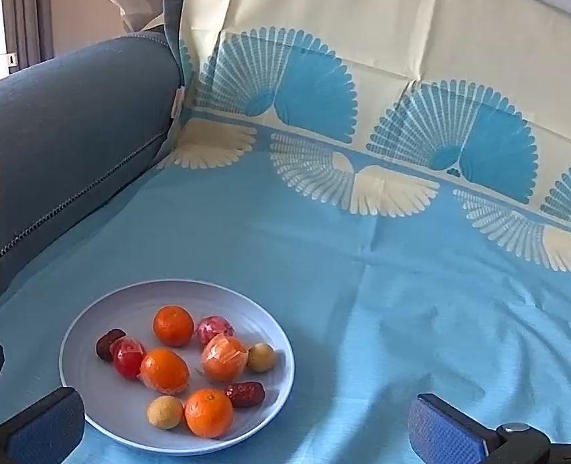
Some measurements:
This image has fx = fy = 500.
The range from the camera to the spot at pixel (20, 336) is 15.8 in.
The spot at pixel (343, 66) lies at roughly 29.5 in from the camera.
The camera sees the spot at pixel (527, 60) at a depth of 26.7 in.
